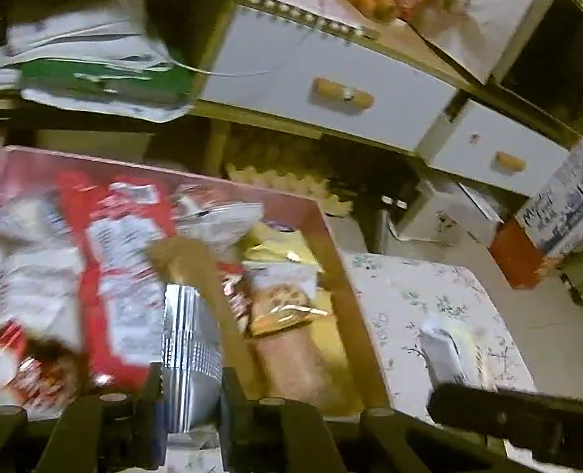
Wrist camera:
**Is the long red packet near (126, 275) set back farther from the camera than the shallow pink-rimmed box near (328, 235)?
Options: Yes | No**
No

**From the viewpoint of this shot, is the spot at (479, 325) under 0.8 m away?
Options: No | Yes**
Yes

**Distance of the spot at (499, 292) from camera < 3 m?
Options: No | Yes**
Yes

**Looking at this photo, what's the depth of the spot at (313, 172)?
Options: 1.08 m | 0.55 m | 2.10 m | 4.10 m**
1.08 m

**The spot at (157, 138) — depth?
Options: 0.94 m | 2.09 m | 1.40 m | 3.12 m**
0.94 m

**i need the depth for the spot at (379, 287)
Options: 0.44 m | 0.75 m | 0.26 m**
0.44 m

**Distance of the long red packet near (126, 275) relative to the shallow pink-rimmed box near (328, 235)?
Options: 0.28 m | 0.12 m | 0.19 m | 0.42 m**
0.19 m

